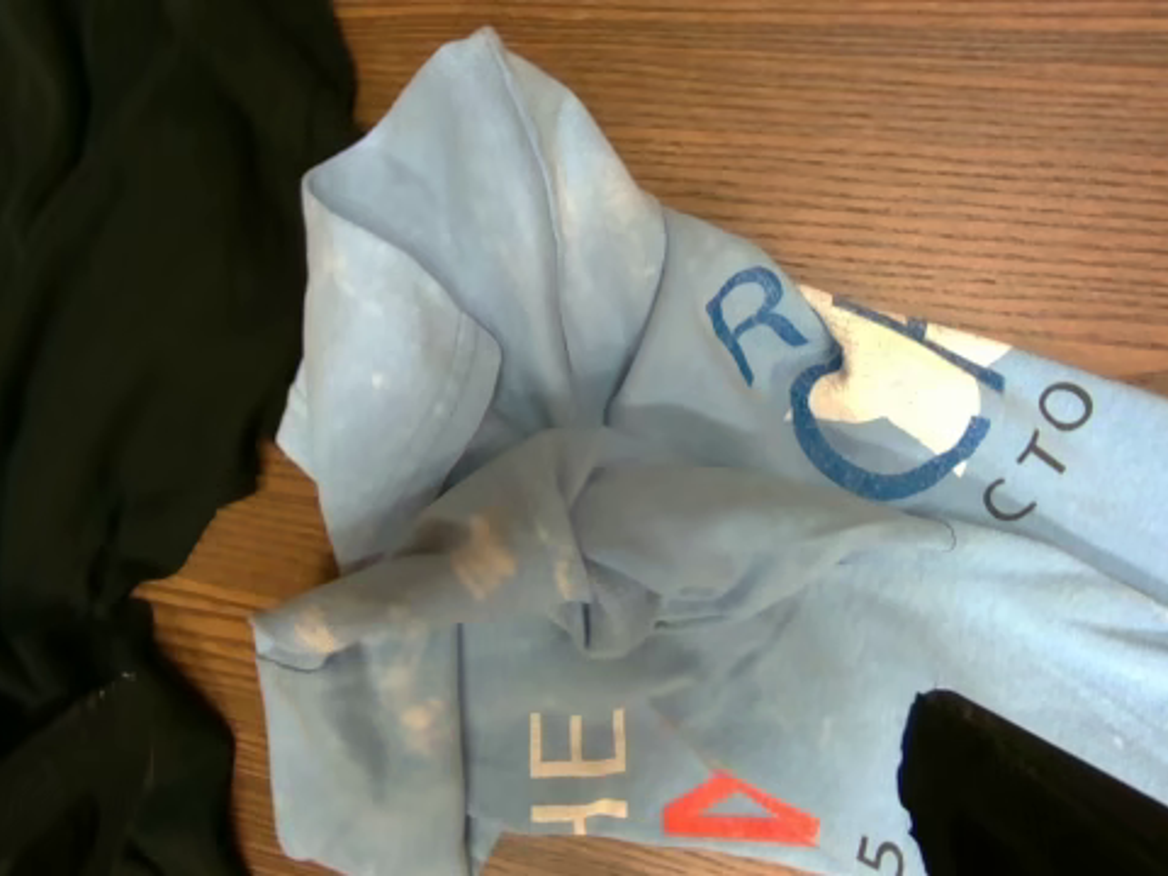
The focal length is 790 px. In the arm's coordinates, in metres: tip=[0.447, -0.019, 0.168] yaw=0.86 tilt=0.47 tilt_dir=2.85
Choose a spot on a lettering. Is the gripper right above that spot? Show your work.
Lettering: pixel (857, 402)
Spot straight below the gripper: (625, 538)
Error right in the picture ~ 0.070 m
Error up in the picture ~ 0.042 m
Picture right, in the arm's axes = (cos(yaw), sin(yaw)) = (cos(0.86), sin(0.86)) = (0.652, 0.758)
Picture up, in the arm's axes = (-sin(yaw), cos(yaw)) = (-0.758, 0.652)
Move = error right * picture right + error up * picture up = 0.070 * (0.652, 0.758) + 0.042 * (-0.758, 0.652) = (0.014, 0.080) m
New position = tip + move = (0.447, -0.019) + (0.014, 0.080) = (0.461, 0.061) m
Distance to move = sqrt(0.014**2 + 0.080**2) = 0.081 m
Lined up (within 0.02 m)? 0.081 >= 0.02, so no
